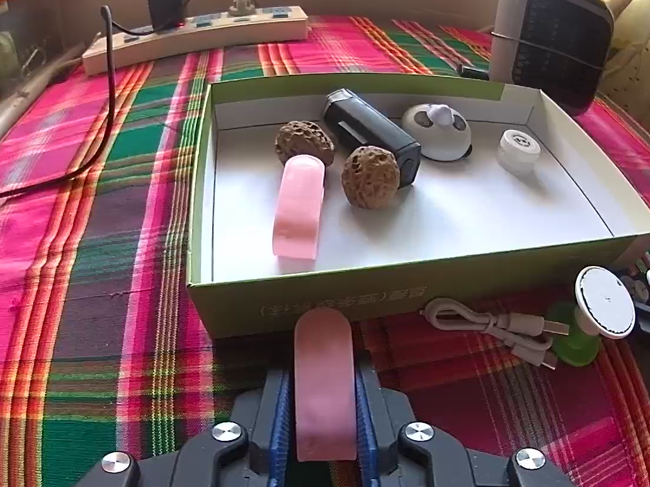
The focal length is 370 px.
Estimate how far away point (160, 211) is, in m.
0.174
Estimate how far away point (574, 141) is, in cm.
19.6
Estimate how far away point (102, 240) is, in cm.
16.1
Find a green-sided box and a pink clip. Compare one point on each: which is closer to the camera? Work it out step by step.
Green-sided box: pixel (473, 231), depth: about 17.1 cm
Pink clip: pixel (302, 182), depth: about 14.8 cm
Comparison: 14.8 < 17.1
Answer: pink clip
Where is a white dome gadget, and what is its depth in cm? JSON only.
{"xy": [443, 134], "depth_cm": 19.5}
